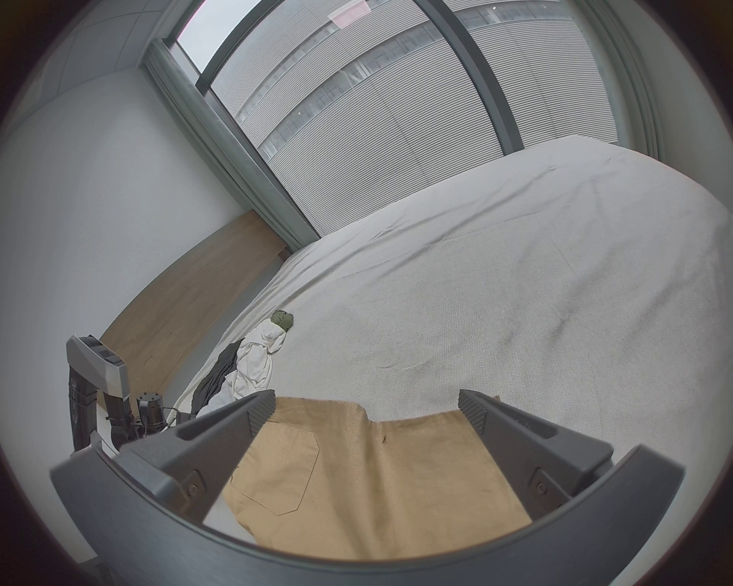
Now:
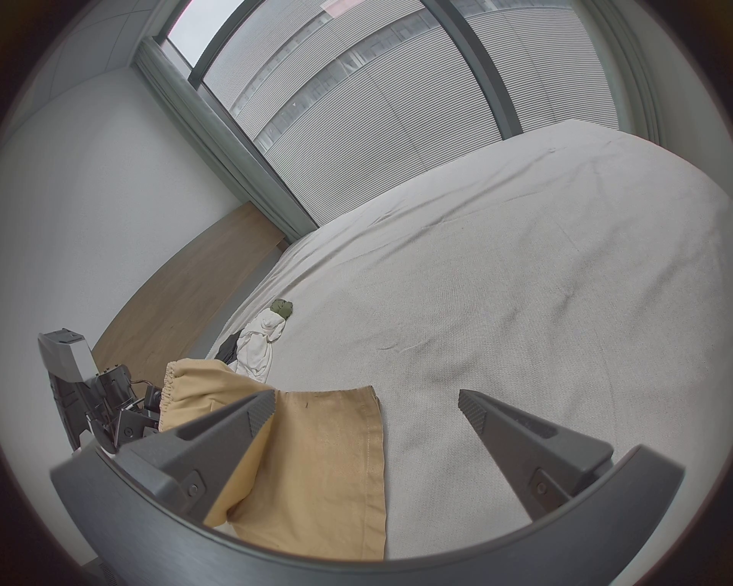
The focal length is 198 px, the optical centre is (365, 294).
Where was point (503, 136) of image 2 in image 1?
[504, 152]
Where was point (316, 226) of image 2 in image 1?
[318, 236]
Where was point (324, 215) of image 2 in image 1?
[326, 226]
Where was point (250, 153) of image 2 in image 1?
[254, 162]
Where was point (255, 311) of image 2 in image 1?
[255, 321]
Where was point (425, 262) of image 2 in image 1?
[426, 281]
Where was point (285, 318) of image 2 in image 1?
[286, 330]
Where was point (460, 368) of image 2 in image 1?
[456, 389]
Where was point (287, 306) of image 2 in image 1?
[288, 318]
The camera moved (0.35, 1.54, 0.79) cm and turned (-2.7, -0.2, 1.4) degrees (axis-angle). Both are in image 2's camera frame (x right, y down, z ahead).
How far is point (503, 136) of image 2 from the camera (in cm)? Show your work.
Match in image 1: (504, 152)
Lens distortion: too large to triangulate
Depth by eye ≈ 72.4 cm
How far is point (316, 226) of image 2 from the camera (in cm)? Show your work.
Match in image 1: (318, 236)
Lens distortion: small
Corrected for the turn = (318, 236) rotated by (2.7, 0.2, -1.4) degrees = (316, 227)
Disparity in y = 227 - 226 = 1 px, too small to triangulate
Depth by eye ≈ 136.0 cm
